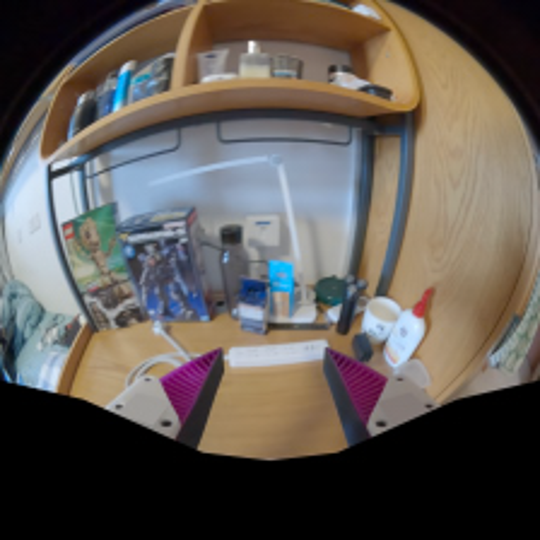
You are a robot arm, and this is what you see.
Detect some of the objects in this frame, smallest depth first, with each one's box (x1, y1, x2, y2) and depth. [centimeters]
white power strip: [106, 376, 181, 439]; 7.1 cm
white glue bottle: [383, 289, 434, 369]; 34.7 cm
robot model kit box: [63, 202, 147, 330]; 41.4 cm
robot model kit box: [118, 207, 215, 323]; 42.5 cm
white power strip: [229, 340, 328, 366]; 43.9 cm
white mug: [362, 297, 403, 345]; 46.3 cm
blue box: [268, 260, 294, 318]; 47.7 cm
dark water bottle: [219, 224, 248, 318]; 48.5 cm
white desk lamp: [149, 154, 316, 323]; 56.2 cm
dark green round object: [316, 275, 345, 306]; 61.4 cm

